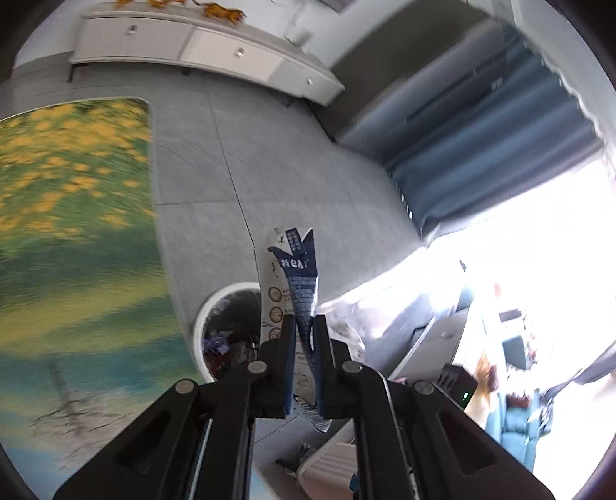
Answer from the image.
Q1. Tell me the distance between pixel (318,61) and pixel (251,294).
(A) 1.2 m
(B) 0.6 m
(C) 0.9 m
(D) 1.8 m
A1. (D) 1.8 m

Q2. Would you say pixel (318,61) or pixel (251,294) is farther from the camera?
(A) pixel (251,294)
(B) pixel (318,61)
A2. (B) pixel (318,61)

Q3. how far away is pixel (245,120) from pixel (456,213)
(A) 1.8 m
(B) 1.3 m
A3. (A) 1.8 m

Q4. Out of pixel (245,120) and pixel (456,213), which one is the farther away?
(A) pixel (456,213)
(B) pixel (245,120)
A4. (A) pixel (456,213)

Q5. What's the straight distance from pixel (496,179) over to pixel (401,301)?
(A) 4.2 m
(B) 2.4 m
(C) 1.4 m
(D) 0.8 m
A5. (C) 1.4 m

